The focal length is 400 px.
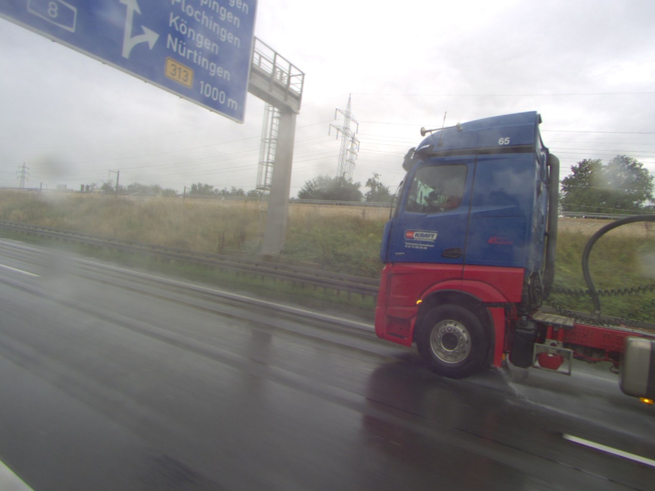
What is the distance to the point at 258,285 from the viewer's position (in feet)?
50.9

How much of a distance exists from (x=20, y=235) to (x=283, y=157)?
807 inches

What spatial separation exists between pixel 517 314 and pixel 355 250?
46.6ft

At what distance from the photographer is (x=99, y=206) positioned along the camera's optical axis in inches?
1441

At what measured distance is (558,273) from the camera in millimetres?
5002

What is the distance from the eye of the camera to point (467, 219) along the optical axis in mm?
5665

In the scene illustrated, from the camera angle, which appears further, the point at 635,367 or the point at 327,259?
the point at 327,259

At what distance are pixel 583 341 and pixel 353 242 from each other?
50.7 ft

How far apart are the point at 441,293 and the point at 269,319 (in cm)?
374

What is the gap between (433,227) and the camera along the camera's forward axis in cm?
597

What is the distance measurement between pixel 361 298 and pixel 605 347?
30.7 feet

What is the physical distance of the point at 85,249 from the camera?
22796mm

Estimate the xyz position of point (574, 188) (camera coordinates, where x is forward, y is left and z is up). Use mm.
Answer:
(4980, -3123, 687)

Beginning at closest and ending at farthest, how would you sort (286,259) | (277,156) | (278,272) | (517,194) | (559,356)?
(559,356) → (517,194) → (278,272) → (286,259) → (277,156)

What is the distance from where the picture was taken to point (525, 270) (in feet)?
17.1

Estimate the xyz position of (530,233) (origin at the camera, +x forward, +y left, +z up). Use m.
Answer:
(5.18, -2.66, 0.16)

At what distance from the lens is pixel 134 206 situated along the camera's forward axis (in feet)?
114

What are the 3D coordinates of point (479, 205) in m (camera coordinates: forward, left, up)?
(5.63, -2.15, 0.54)

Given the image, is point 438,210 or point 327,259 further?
point 327,259

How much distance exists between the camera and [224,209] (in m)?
29.7

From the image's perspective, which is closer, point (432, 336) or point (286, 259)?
point (432, 336)

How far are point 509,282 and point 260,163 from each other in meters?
16.2

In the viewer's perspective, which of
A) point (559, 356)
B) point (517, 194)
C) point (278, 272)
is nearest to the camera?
point (559, 356)
